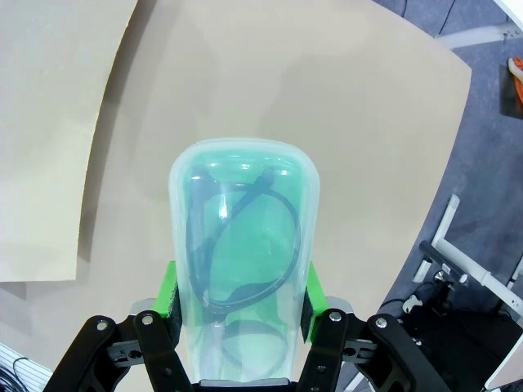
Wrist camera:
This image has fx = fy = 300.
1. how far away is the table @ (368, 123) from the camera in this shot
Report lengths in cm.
Close to 26.9cm.
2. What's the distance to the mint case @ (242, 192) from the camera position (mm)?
The camera is 108mm from the mint case @ (242, 192).
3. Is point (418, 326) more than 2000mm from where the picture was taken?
No
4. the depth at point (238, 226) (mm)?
I'd estimate 111mm.
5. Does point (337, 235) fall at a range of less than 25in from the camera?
Yes
